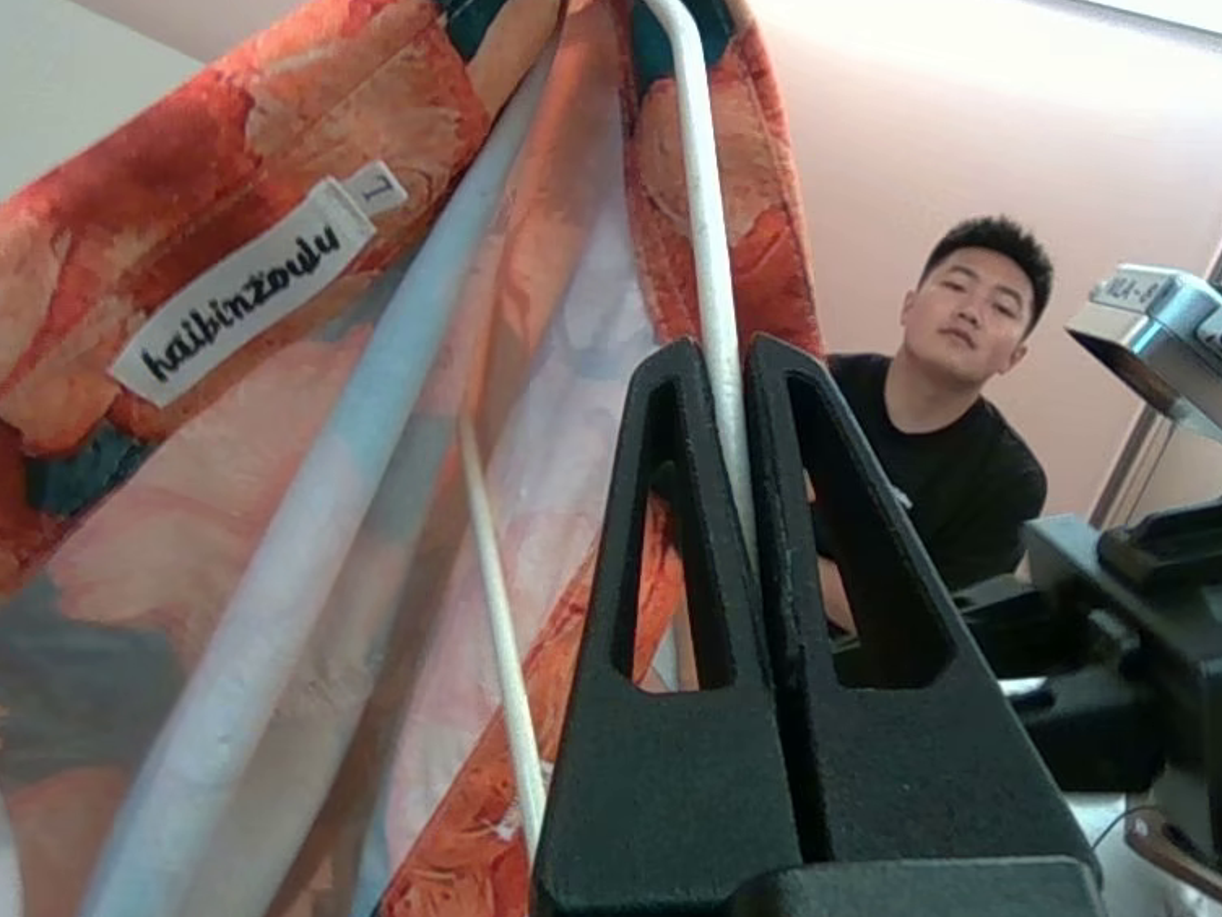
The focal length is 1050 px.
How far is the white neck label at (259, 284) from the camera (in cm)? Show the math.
Real size ≈ 1.3 cm
Opposite edges: (234, 252), (285, 317)
Size in the image = √((285 - 234)² + (317 - 252)²) = 83 px
Distance from the camera = focal length · real size / size in the image = 1050 · 1.3 / 83 = 16.4 cm
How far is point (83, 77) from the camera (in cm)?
180.6
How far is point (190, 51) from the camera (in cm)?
192.0
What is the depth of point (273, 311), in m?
0.174
